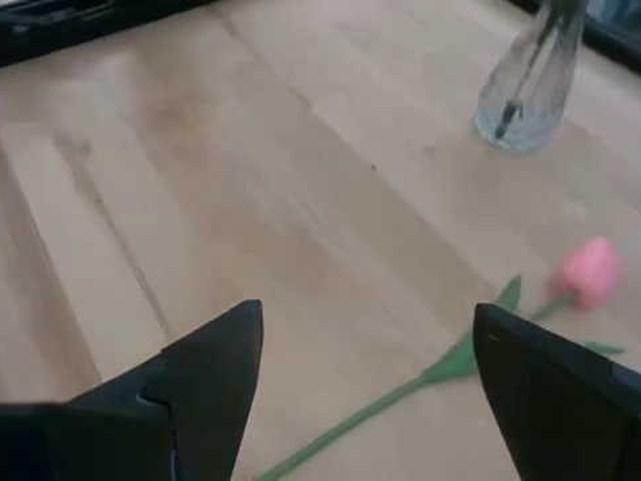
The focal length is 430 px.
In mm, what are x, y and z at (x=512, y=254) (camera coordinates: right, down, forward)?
(136, 10, 301)

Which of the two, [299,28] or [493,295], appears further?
[299,28]

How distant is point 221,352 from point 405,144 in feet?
1.039

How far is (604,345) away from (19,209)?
1.354 ft

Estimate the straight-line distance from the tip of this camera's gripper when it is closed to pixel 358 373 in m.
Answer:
0.156

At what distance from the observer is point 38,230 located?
0.308 meters

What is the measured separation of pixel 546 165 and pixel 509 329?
31.4 cm

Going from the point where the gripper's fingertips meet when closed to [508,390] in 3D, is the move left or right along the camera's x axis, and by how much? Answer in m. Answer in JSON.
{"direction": "right", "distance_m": 0.026}

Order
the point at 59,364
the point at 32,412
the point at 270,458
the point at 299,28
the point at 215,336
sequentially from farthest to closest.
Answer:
the point at 299,28 > the point at 59,364 > the point at 270,458 > the point at 215,336 > the point at 32,412

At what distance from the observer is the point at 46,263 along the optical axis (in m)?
0.293

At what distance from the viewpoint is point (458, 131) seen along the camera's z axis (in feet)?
1.218

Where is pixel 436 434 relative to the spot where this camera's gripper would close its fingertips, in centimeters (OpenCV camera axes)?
(5.1, 8.8, 12.5)

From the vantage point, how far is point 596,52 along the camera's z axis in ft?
1.457

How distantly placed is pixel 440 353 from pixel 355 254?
86mm

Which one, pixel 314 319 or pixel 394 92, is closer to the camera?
pixel 314 319

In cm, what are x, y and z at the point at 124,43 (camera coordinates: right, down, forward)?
(-19.8, -20.0, 43.9)

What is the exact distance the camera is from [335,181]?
338mm

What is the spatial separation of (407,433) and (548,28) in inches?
11.10

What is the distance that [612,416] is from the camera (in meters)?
0.060

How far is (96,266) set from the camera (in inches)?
11.48

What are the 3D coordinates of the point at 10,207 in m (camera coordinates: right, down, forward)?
(-0.228, -0.024, 0.319)

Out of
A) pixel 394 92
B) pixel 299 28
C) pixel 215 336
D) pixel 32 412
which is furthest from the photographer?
pixel 299 28

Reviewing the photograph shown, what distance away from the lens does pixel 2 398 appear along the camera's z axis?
24.3 cm

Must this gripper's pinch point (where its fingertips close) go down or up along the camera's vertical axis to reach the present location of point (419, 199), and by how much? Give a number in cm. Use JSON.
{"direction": "up", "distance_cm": 5.0}

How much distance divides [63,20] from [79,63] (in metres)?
0.045

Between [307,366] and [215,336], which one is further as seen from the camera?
[307,366]

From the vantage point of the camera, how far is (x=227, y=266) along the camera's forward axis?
0.961 ft
